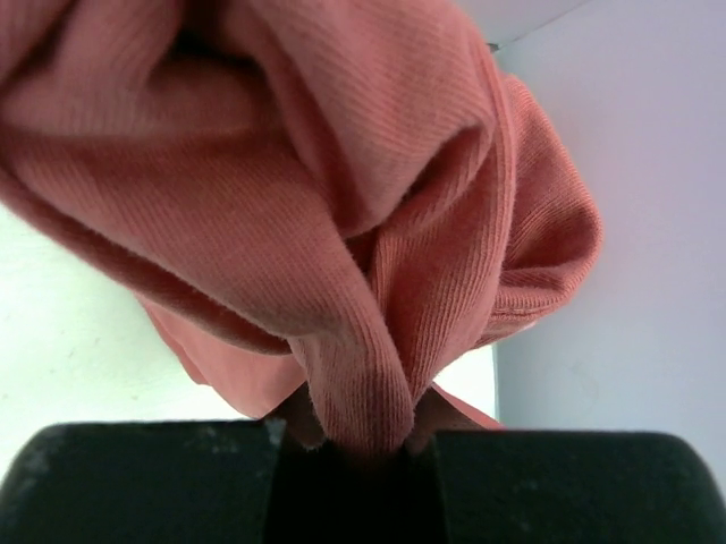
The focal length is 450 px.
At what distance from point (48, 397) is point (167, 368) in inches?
2.73

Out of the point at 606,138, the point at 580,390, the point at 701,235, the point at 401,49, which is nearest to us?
the point at 401,49

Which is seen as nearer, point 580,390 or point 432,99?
point 432,99

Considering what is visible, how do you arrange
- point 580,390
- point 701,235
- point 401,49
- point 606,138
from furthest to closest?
1. point 580,390
2. point 606,138
3. point 701,235
4. point 401,49

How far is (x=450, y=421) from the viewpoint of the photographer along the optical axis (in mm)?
78

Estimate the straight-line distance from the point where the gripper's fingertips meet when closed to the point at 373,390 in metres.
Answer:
0.079

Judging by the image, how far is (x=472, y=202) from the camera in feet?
0.251

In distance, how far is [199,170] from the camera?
0.066 metres

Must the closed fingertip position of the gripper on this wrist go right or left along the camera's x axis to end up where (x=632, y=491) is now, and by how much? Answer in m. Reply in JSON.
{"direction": "right", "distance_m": 0.020}

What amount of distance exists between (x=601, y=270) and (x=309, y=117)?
1.344ft

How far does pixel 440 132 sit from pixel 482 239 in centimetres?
1.9

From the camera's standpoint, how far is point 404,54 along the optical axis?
0.063 meters

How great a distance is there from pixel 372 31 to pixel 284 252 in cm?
3.4

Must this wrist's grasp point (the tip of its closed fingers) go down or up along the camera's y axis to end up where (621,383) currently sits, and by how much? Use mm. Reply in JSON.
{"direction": "down", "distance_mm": 78}

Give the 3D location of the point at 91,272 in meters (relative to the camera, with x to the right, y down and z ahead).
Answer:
(-0.180, -0.004, 0.283)

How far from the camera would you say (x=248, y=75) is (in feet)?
0.223

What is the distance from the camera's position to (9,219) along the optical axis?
261 mm

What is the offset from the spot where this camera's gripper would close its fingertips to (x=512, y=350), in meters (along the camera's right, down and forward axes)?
(0.159, 0.063, 0.353)

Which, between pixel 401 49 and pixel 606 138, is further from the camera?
pixel 606 138

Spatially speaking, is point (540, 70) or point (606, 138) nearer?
point (606, 138)

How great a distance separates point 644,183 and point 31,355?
0.467 m

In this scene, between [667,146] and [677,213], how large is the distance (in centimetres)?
5.4

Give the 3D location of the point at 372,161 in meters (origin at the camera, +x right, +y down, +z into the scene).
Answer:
(0.000, -0.018, 0.067)

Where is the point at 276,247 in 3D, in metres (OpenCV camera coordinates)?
(-0.014, -0.005, 0.066)

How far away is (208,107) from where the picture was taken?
2.61 inches

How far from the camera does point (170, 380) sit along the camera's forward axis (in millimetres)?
310

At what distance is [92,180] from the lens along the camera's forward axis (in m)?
0.062
